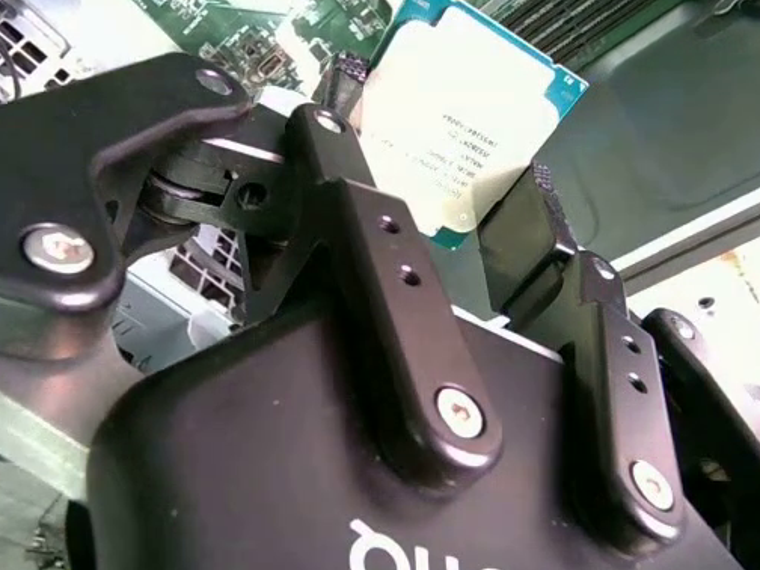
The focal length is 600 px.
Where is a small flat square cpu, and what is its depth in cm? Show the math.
Location: (468, 125)
Edge pixels: (370, 66), (521, 168)
Span in the image = sqrt((521 - 370)**2 + (168 - 66)**2) = 182 px
Physical span ~ 4.1 cm
Distance = focal length * physical span / span in the image = 600 * 4.1 / 182 = 13.5 cm
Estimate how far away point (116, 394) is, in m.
0.065
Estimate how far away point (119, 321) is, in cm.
34.2
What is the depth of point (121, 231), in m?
0.088
